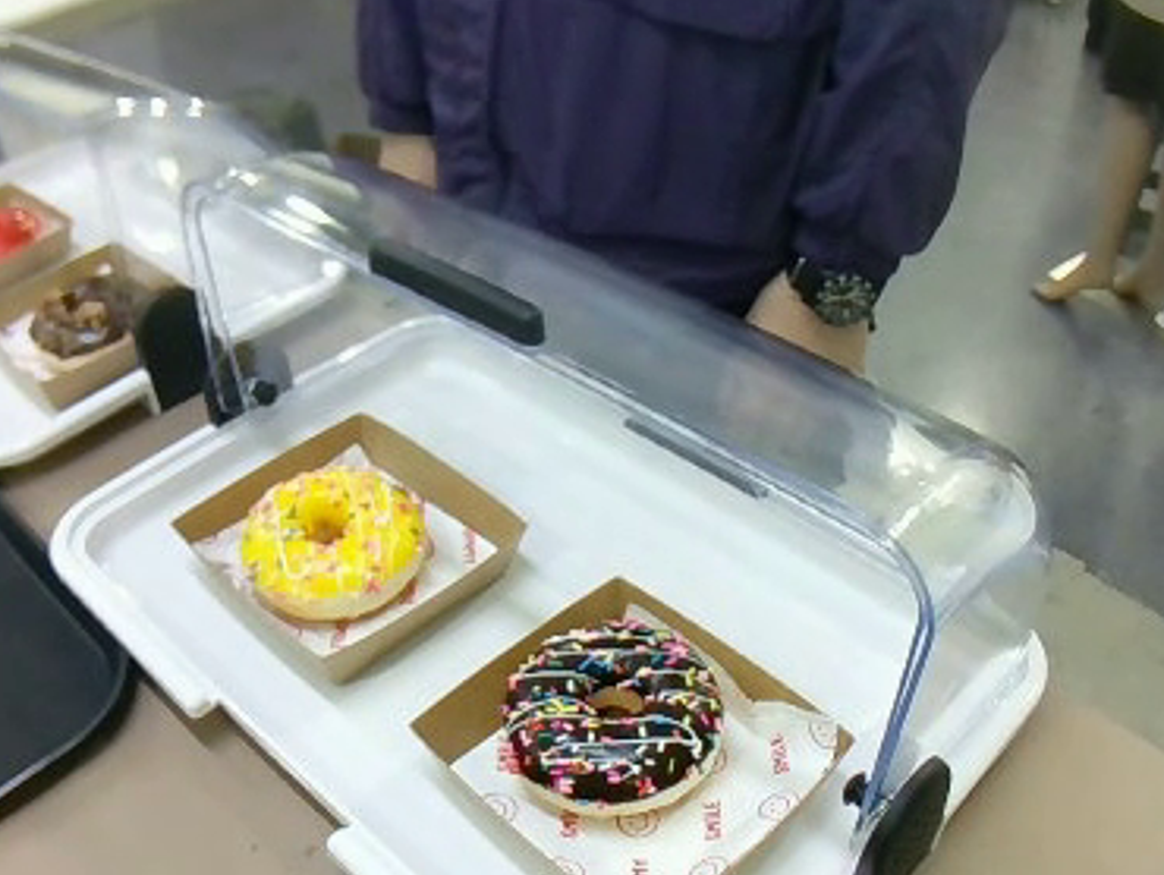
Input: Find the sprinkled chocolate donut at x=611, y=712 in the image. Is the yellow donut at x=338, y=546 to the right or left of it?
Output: left
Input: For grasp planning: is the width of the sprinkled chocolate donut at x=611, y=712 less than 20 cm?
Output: yes
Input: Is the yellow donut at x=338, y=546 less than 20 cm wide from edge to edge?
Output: yes
